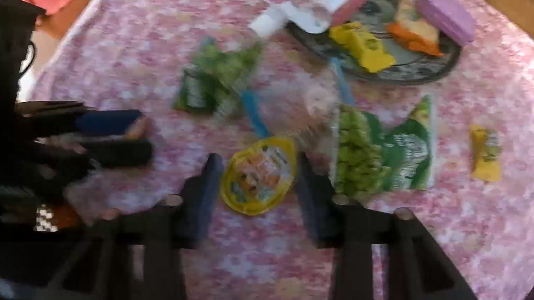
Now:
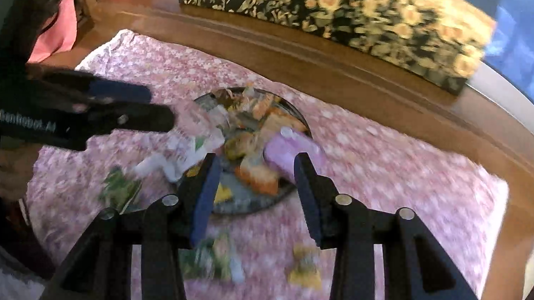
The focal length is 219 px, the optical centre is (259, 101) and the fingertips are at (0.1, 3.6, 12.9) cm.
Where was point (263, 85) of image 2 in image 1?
out of view
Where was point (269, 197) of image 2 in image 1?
[438, 61]
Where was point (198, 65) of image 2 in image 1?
out of view
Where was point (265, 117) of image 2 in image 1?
out of view
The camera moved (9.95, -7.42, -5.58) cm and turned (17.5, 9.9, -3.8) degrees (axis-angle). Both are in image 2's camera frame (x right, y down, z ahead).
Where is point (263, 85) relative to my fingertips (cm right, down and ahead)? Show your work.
Match in image 1: out of view, so can't triangulate
Depth: about 30.5 cm
Right of the camera = (x - centre x) * depth / focal length = (263 - 259) * 30.5 / 219 = 0.6 cm
Down from the camera = (y - centre y) * depth / focal length = (85 - 101) * 30.5 / 219 = -2.2 cm
From the fingertips = (right, down, depth) - fingertips = (0.6, -2.2, 30.5) - (0.1, 3.6, 12.9) = (0.5, -5.8, 17.6) cm
Is that point where the fingertips would close? no
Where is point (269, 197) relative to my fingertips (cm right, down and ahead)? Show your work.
Match in image 1: (438, 61)
Lens distortion: too large to triangulate
Depth: about 19.9 cm
Right of the camera: about 1.0 cm
Down from the camera: about 9.4 cm
From the fingertips = (right, down, depth) - fingertips = (1.0, 9.4, 19.9) - (0.1, 3.6, 12.9) = (0.9, 5.8, 7.0) cm
Is that point where the fingertips would close? no
